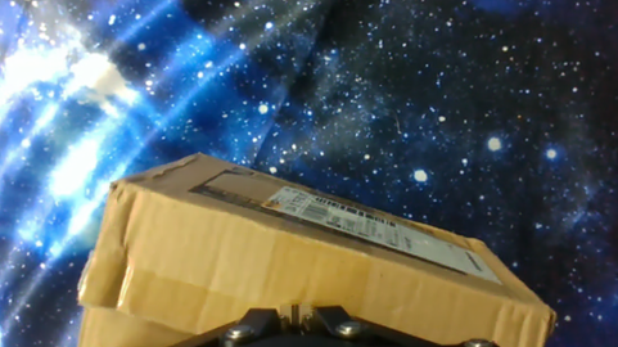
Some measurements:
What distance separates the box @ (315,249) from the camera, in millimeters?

266

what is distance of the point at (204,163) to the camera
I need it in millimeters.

377

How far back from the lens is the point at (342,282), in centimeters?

26.6

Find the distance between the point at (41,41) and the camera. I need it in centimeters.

40.6

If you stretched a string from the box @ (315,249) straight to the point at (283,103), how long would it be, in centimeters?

15.8

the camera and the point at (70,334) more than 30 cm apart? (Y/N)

Y

